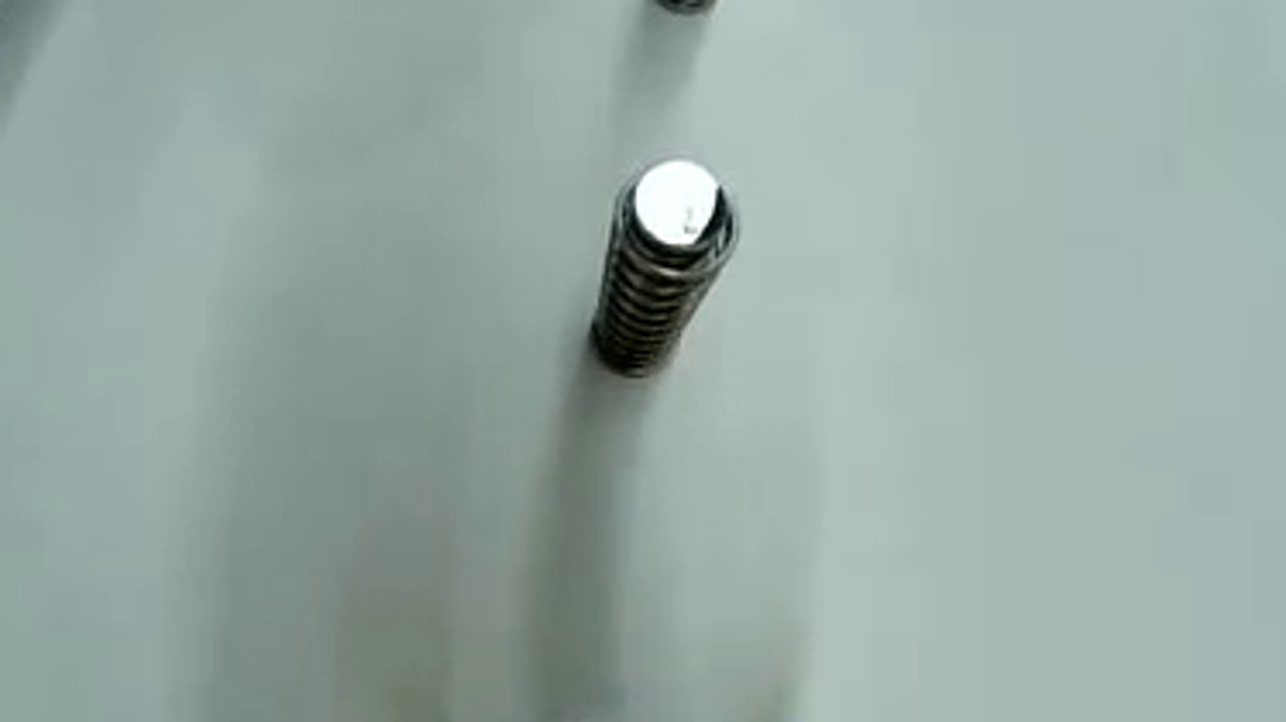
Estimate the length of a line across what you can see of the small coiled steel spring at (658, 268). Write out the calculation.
Actual size ≈ 1.4 cm
Edges: (608, 244), (704, 291)
Size in the image = √((704 − 608)² + (291 − 244)²) = 107 px
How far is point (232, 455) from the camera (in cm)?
13.0
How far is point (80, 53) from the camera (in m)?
0.140
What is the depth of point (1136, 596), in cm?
13.9
